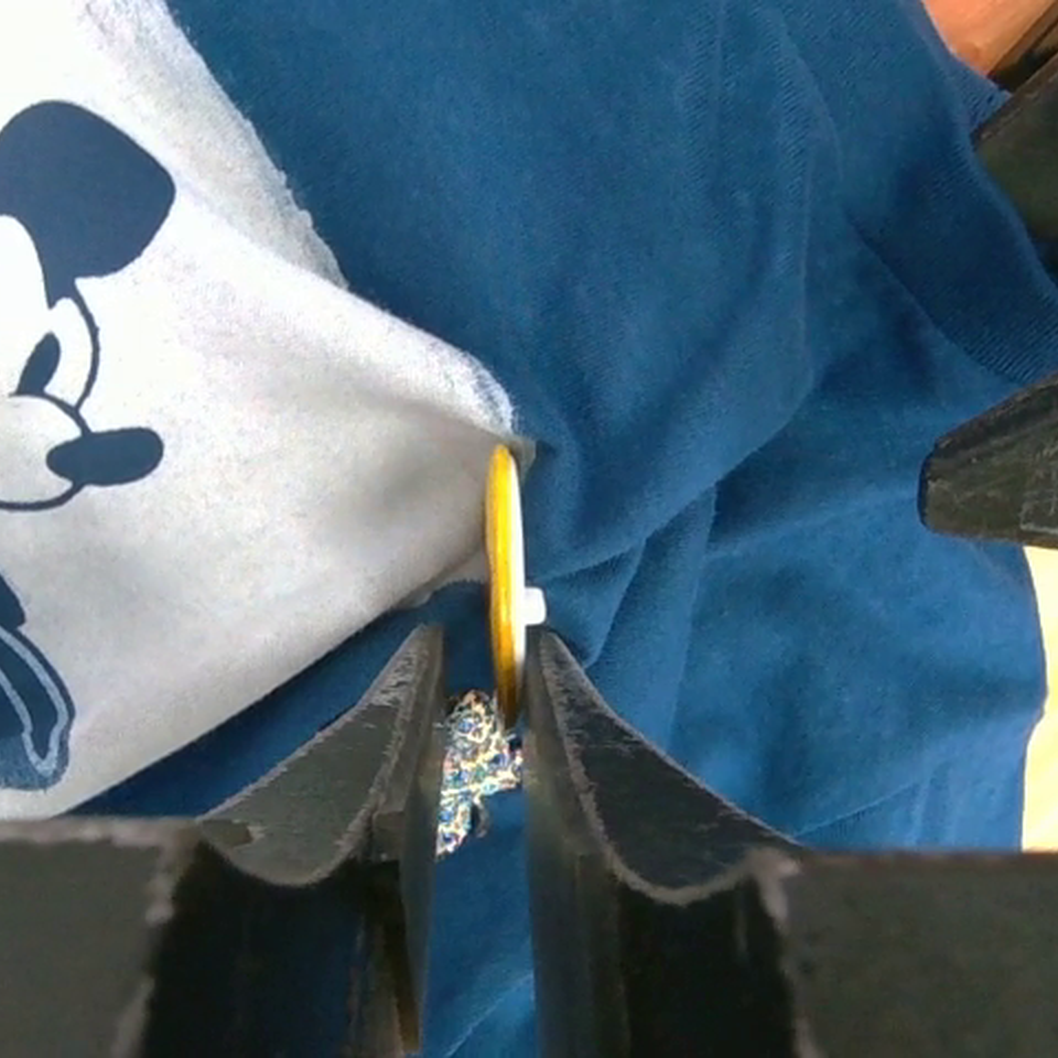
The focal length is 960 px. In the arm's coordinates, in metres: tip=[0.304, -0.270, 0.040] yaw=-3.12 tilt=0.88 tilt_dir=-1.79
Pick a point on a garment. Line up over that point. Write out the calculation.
Garment: at (616, 232)
Going straight down, the gripper lands at: (477, 645)
Offset right in the picture ≈ 0.019 m
Offset up in the picture ≈ 0.067 m
Picture right, in the arm's axes = (cos(yaw), sin(yaw)) = (cos(-3.12), sin(-3.12)) = (-1.000, -0.022)
Picture up, in the arm's axes = (-sin(yaw), cos(yaw)) = (0.022, -1.000)
Move = offset right × picture right + offset up × picture up = 0.019 × (-1.000, -0.022) + 0.067 × (0.022, -1.000) = (-0.018, -0.067) m
Goal = tip + move = (0.304, -0.270) + (-0.018, -0.067) = (0.286, -0.337) m
Distance to move = √((-0.018)² + (-0.067)²) = 0.069 m
Lined up before the move (within 0.02 m)? 0.069 ≥ 0.02, so no
